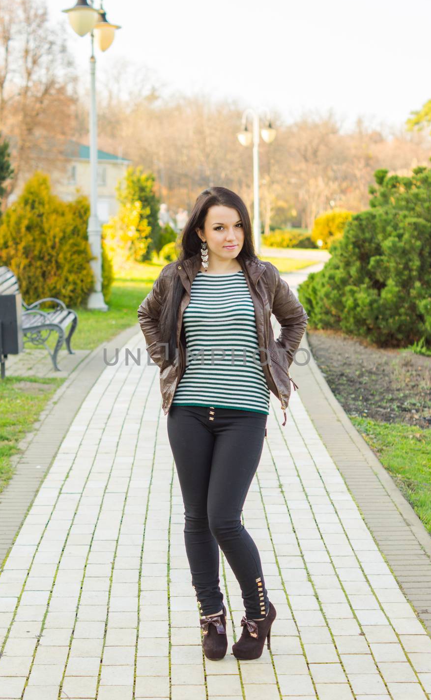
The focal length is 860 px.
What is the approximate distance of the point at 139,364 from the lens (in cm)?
1013

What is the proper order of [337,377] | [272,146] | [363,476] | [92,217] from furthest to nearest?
[272,146] > [92,217] > [337,377] > [363,476]

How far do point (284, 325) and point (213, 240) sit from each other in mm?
542

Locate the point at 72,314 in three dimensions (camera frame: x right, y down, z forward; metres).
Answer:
(-1.85, -0.46, 11.15)

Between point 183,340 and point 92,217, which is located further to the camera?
point 92,217

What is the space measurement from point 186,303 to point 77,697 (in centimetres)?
149

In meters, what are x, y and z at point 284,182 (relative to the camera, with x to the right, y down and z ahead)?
(4.73, -11.41, 58.53)

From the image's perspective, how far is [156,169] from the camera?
219 ft

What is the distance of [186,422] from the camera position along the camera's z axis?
10.6ft

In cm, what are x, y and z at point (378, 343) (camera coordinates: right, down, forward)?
(218, -9, 1147)

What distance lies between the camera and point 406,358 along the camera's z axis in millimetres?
10080

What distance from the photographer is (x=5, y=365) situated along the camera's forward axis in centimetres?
997

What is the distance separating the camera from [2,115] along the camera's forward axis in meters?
45.9

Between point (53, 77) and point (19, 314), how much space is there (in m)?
41.3

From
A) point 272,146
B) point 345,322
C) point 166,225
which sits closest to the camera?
point 345,322

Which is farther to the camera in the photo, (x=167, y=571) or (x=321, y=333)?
(x=321, y=333)

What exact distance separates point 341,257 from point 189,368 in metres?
8.64

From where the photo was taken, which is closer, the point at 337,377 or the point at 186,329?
the point at 186,329

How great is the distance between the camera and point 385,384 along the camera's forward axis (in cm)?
909

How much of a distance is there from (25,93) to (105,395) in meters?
41.7

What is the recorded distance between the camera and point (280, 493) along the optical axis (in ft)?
17.9

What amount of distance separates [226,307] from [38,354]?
8.02 meters

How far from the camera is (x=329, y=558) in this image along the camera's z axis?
440 centimetres
